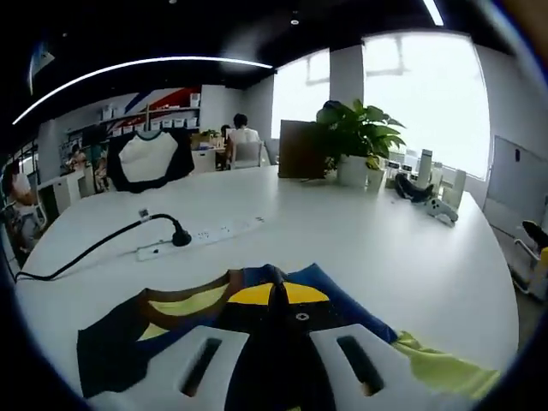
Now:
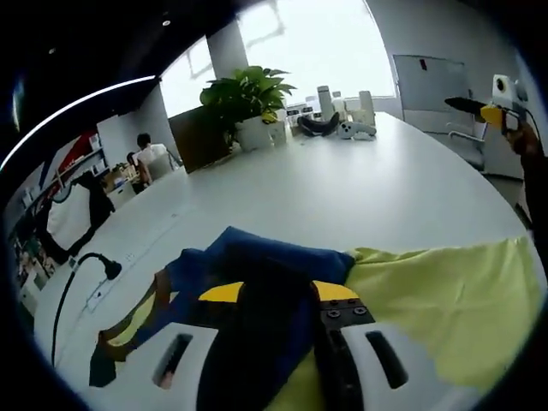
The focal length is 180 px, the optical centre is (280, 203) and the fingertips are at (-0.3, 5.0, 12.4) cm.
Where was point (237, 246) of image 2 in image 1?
[319, 287]
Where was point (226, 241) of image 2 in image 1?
[309, 277]
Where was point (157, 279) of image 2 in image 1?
[229, 276]
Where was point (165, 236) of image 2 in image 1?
[246, 236]
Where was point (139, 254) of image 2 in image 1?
[214, 238]
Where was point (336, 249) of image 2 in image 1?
[389, 324]
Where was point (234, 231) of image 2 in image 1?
[317, 271]
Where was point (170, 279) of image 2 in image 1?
[244, 283]
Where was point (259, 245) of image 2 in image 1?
[333, 291]
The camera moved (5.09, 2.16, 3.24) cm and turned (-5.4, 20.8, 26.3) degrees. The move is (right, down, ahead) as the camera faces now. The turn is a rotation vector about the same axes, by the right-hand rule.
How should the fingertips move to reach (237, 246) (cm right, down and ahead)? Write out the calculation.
Match in image 1: (319, 287)
Lens distortion: too large to triangulate
Estimated depth ≈ 17.6 cm
Right of the camera ≈ -4.4 cm
Down from the camera ≈ 4.3 cm
Offset = (right, down, depth) − fingertips = (-4.4, 4.3, 17.6) − (-0.3, 5.0, 12.4) = (-4.1, -0.7, 5.2) cm
Between the fingers? no
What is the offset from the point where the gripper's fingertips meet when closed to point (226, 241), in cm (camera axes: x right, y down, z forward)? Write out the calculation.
Match in image 1: (309, 277)
Lens distortion: too large to triangulate
Estimated depth ≈ 18.8 cm
Right of the camera ≈ -5.9 cm
Down from the camera ≈ 4.1 cm
Offset = (right, down, depth) − fingertips = (-5.9, 4.1, 18.8) − (-0.3, 5.0, 12.4) = (-5.6, -0.9, 6.4) cm
Between the fingers? no
